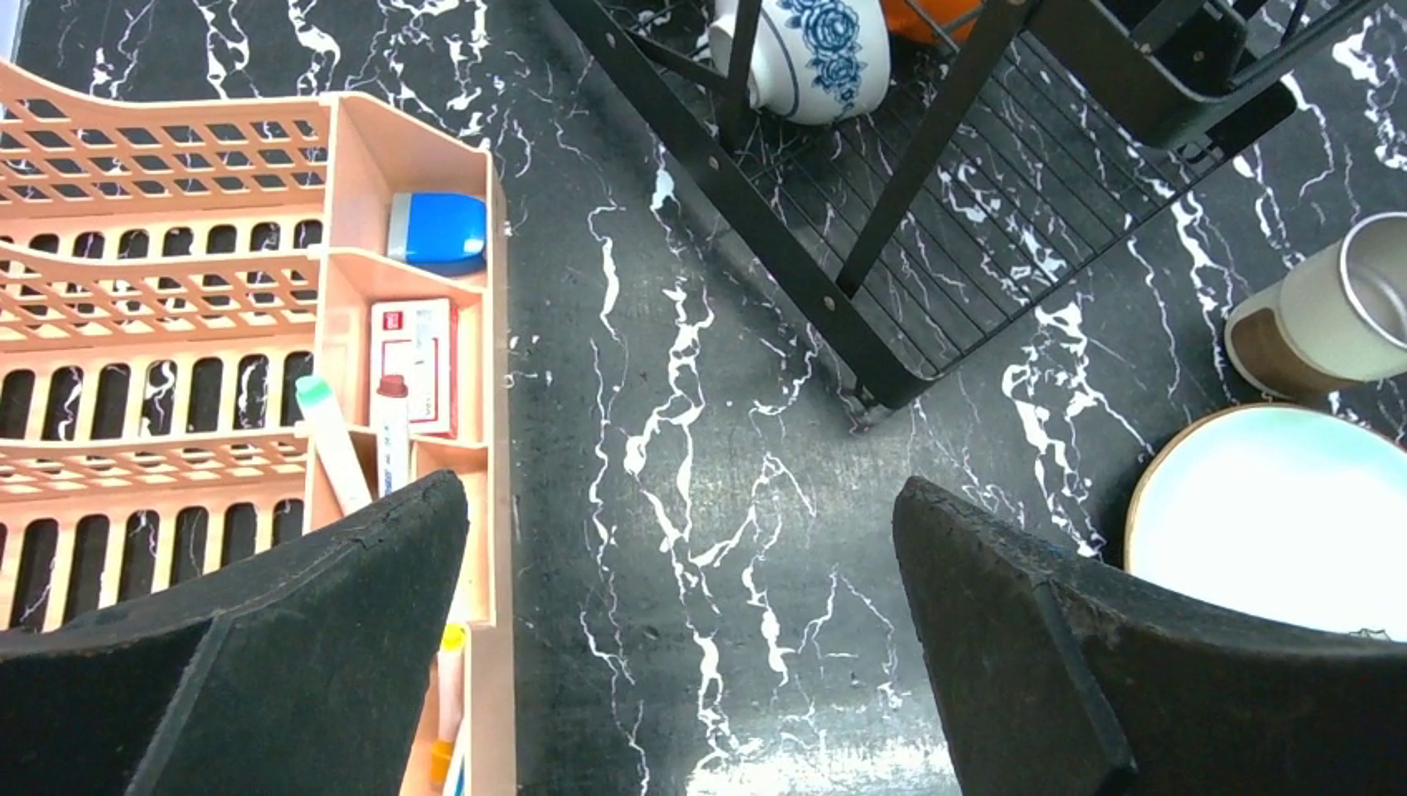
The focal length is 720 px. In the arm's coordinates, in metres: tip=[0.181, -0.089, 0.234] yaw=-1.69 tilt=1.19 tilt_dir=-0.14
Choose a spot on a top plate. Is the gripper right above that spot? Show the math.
Top plate: pixel (1268, 513)
Where the gripper would land: (661, 575)
Error right in the picture: about 0.322 m
Error up in the picture: about 0.030 m
Picture right, in the arm's axes = (cos(yaw), sin(yaw)) = (cos(-1.69), sin(-1.69)) = (-0.119, -0.993)
Picture up, in the arm's axes = (-sin(yaw), cos(yaw)) = (0.993, -0.119)
Move = error right * picture right + error up * picture up = 0.322 * (-0.119, -0.993) + 0.030 * (0.993, -0.119) = (-0.009, -0.323) m
New position = tip + move = (0.181, -0.089) + (-0.009, -0.323) = (0.172, -0.412) m
Length of the move = sqrt((-0.009)^2 + (-0.323)^2) = 0.323 m
Lined up (within 0.02 m)? 0.323 >= 0.02, so no
